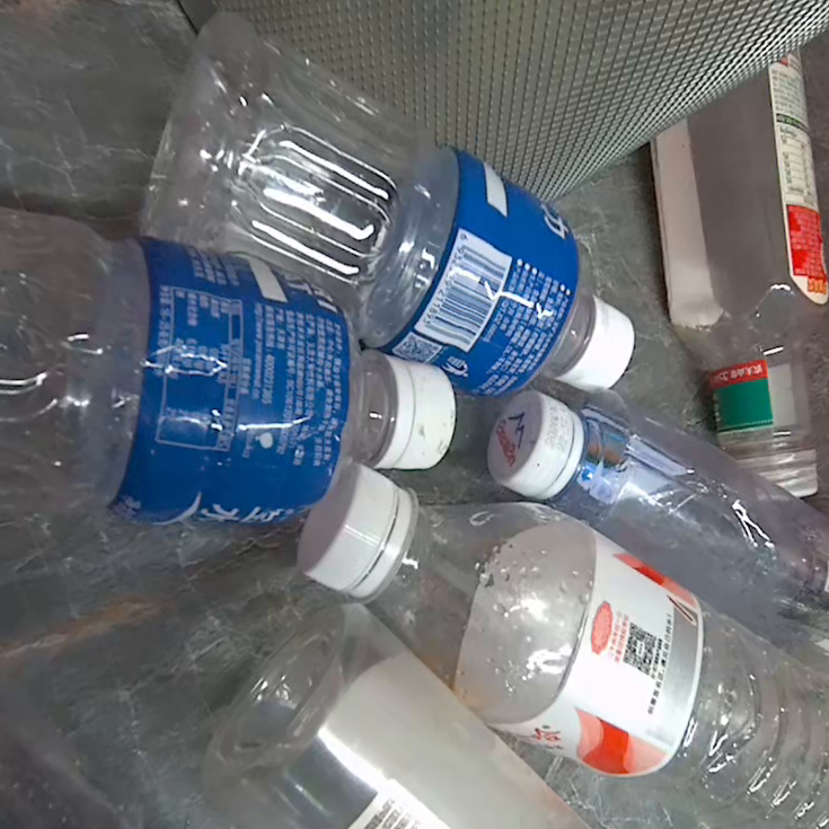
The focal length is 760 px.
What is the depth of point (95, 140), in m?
0.22
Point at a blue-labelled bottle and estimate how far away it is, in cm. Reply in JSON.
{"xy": [299, 178], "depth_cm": 19.1}
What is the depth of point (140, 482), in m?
0.16
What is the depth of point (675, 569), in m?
0.27
